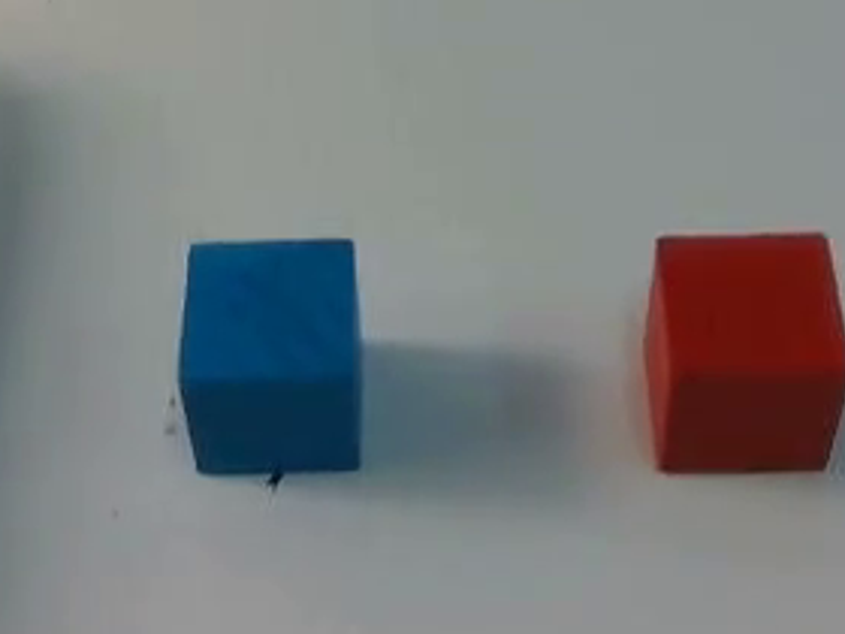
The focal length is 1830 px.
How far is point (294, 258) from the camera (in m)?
0.528
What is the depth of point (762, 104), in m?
0.622
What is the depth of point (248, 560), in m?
0.524
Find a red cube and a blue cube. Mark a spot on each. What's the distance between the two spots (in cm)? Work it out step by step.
Red cube: pixel (746, 348), depth ≈ 49.8 cm
Blue cube: pixel (270, 318), depth ≈ 51.5 cm
Gap in the image plane ≈ 13.0 cm
Depth gap = 51.5 - 49.8 = 1.7 cm
Total distance = √(gap in the image plane² + depth gap²) = √(13.0² + 1.7²) = 13.1 cm
